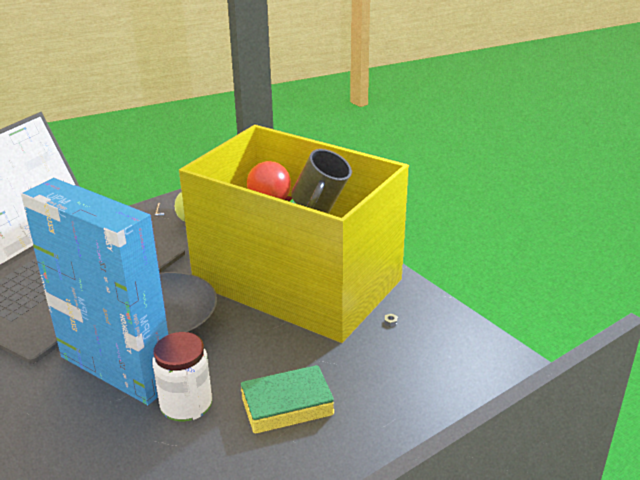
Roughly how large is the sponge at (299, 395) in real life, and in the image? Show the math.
Real size ~ 11.5 cm
Opposite edges: (246, 408), (328, 388)
Size in the image = sqrt((328 - 246)**2 + (408 - 388)**2) = 84 px
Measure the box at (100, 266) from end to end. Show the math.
Real size ~ 30.4 cm
Opposite edges: (80, 187), (133, 396)
Size in the image = sqrt((133 - 80)**2 + (396 - 187)**2) = 216 px
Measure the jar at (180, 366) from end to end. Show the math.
Real size ~ 12.0 cm
Opposite edges: (176, 333), (188, 420)
Size in the image = sqrt((188 - 176)**2 + (420 - 333)**2) = 88 px
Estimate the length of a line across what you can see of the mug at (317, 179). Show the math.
Real size ~ 6.6 cm
Opposite edges: (302, 171), (340, 191)
Size in the image = sqrt((340 - 302)**2 + (191 - 171)**2) = 43 px
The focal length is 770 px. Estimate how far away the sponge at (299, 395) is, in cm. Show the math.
Depth = focal length * real size / size in the image = 770 * 11.5 / 84 = 105.4 cm
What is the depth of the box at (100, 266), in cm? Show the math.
Depth = focal length * real size / size in the image = 770 * 30.4 / 216 = 108.4 cm
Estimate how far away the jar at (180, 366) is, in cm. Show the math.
Depth = focal length * real size / size in the image = 770 * 12.0 / 88 = 105.0 cm
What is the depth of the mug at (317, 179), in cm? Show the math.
Depth = focal length * real size / size in the image = 770 * 6.6 / 43 = 118.2 cm
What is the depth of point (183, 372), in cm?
100.5
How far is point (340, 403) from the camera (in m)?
1.08
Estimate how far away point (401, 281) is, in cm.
132.5
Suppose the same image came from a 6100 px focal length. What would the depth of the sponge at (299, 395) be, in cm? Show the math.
Depth = focal length * real size / size in the image = 6100 * 11.5 / 84 = 835.1 cm
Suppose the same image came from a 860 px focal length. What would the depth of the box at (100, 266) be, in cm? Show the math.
Depth = focal length * real size / size in the image = 860 * 30.4 / 216 = 121.0 cm
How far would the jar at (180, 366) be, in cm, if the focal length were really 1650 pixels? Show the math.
Depth = focal length * real size / size in the image = 1650 * 12.0 / 88 = 225.0 cm
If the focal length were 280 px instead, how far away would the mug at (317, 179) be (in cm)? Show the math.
Depth = focal length * real size / size in the image = 280 * 6.6 / 43 = 43.0 cm
